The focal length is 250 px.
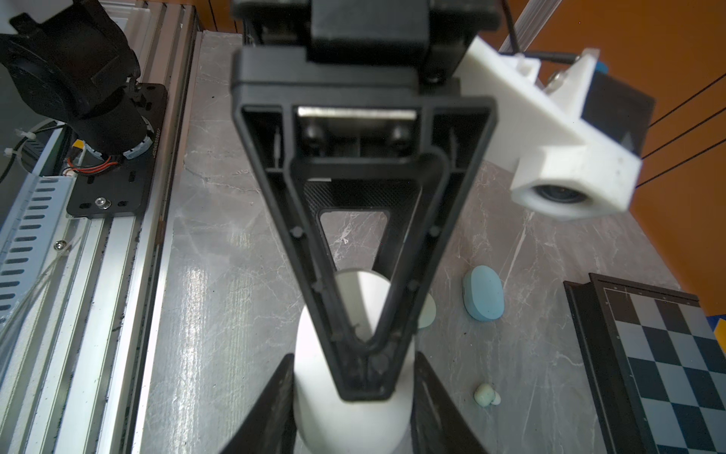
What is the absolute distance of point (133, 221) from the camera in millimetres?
287

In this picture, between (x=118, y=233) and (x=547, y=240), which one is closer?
(x=118, y=233)

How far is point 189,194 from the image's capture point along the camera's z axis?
31.3 cm

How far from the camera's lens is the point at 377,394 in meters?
0.071

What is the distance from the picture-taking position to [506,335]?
0.304 m

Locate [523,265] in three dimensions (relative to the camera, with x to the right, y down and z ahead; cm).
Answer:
(23.5, 6.0, 35.3)

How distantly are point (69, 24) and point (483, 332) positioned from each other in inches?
18.88

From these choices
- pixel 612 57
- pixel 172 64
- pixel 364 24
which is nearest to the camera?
pixel 364 24

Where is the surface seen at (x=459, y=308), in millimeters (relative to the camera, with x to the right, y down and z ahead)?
(127, 101, 309)

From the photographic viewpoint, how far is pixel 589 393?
0.292m

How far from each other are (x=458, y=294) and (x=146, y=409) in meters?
0.330

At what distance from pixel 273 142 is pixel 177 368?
0.271 m

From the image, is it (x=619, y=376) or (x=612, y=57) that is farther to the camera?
(x=612, y=57)

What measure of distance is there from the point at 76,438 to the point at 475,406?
35.7 cm

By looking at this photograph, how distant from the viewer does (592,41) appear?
1.640 ft

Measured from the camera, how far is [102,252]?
274 millimetres

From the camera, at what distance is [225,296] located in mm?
270

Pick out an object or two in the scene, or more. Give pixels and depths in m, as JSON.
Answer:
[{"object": "closed light blue case", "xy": [483, 292], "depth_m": 0.296}, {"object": "white charging case", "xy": [349, 416], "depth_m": 0.076}]
